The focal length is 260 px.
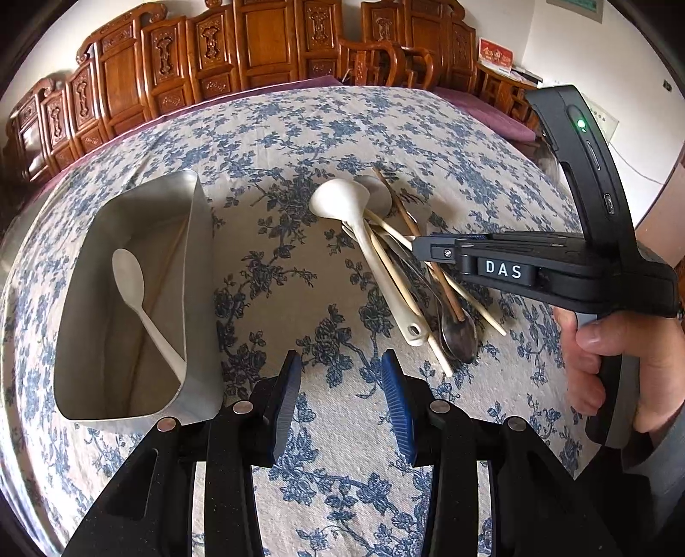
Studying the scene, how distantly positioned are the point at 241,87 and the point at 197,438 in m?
1.301

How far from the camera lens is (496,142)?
15.61 inches

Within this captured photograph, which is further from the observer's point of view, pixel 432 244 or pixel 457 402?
pixel 432 244

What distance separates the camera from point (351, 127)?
0.354 meters

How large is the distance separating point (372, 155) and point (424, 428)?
319 mm

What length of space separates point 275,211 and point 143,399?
200mm

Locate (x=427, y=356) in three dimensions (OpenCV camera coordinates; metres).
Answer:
(0.058, 0.044, 0.170)

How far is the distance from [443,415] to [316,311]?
126 mm

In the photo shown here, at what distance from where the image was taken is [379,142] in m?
0.329

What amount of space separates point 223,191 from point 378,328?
0.726ft

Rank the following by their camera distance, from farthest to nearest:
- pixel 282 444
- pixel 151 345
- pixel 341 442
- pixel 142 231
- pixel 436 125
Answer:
pixel 436 125 > pixel 142 231 > pixel 151 345 > pixel 341 442 > pixel 282 444

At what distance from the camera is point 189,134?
35.4 centimetres

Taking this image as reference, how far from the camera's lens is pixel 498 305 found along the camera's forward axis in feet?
0.636

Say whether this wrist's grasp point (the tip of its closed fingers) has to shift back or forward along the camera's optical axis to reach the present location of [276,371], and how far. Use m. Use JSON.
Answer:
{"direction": "forward", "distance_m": 0.029}

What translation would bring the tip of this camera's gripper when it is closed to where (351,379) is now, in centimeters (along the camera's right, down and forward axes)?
(0.6, 2.0, 2.9)

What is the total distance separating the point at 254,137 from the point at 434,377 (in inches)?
15.12

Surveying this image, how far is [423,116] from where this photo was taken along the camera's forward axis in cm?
41.8

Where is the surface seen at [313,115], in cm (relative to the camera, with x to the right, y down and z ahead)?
(-4.9, -30.3, 38.0)

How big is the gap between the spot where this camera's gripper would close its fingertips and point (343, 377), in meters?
0.035

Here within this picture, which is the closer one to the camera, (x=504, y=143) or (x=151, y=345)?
(x=151, y=345)

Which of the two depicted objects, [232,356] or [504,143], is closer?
[232,356]

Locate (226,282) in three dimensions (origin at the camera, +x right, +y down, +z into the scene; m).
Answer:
(-0.091, -0.008, 0.194)

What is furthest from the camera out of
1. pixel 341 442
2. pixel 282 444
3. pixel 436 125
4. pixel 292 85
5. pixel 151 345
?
pixel 292 85

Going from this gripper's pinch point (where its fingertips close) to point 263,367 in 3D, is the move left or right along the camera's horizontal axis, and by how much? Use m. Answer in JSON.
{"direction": "left", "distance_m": 0.050}

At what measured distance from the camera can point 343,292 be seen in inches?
7.60

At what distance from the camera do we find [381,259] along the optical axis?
0.199 m

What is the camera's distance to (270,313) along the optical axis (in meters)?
0.181
